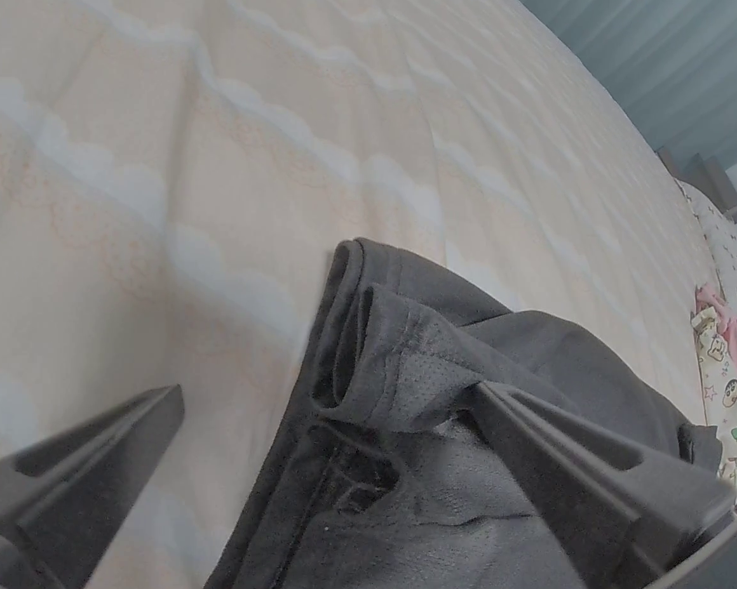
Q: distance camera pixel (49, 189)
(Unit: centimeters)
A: 7.5
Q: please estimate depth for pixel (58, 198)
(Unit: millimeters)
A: 76
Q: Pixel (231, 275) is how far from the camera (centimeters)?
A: 10.5
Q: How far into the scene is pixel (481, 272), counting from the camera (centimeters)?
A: 17.3
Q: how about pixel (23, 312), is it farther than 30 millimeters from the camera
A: Yes
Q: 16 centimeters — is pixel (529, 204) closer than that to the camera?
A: No
